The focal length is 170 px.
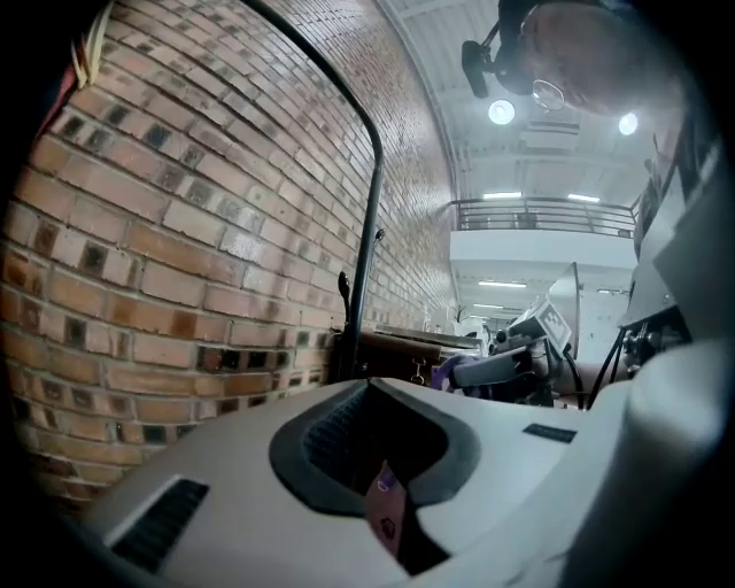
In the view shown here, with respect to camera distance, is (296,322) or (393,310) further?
(393,310)

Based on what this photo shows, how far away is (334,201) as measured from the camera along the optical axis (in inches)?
21.35

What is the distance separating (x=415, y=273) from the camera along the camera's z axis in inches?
52.81

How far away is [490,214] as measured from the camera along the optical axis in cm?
327.7

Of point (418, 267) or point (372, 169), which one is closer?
point (372, 169)

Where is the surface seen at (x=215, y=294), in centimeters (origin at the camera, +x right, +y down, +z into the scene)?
(-30.8, 0.1, 28.0)

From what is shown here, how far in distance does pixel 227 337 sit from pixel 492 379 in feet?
1.534

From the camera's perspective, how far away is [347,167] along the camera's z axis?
0.576 m

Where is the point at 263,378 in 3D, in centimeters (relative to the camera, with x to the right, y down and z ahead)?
(-26.6, 21.2, 37.1)

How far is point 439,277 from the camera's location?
2.305 metres

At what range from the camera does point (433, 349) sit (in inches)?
14.38

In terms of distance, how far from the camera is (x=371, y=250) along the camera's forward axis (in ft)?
1.042

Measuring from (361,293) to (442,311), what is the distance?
284.9 cm

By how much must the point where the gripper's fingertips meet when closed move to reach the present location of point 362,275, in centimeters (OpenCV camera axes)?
(-2.1, -8.7, 19.4)

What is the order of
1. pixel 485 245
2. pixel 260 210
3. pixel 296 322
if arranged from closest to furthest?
pixel 260 210
pixel 296 322
pixel 485 245

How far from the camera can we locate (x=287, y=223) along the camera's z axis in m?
0.408

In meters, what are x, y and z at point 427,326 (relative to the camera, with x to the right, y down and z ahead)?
(0.280, 0.158, 0.803)

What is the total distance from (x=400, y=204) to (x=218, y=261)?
3.309ft

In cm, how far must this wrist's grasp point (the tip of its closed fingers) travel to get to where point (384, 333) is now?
67.9

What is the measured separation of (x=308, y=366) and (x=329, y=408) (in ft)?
1.599

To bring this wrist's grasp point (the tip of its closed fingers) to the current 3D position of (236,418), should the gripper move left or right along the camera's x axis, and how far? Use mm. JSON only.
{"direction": "left", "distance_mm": 66}

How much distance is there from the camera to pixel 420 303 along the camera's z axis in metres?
1.552

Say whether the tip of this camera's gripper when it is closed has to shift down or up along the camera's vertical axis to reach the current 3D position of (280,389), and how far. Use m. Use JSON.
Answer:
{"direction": "down", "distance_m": 0.211}

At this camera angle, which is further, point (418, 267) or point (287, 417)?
point (418, 267)

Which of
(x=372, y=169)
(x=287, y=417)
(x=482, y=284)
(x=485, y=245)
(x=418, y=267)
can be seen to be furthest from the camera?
(x=482, y=284)

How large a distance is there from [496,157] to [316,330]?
20.229 ft

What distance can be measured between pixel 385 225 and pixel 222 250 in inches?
29.12
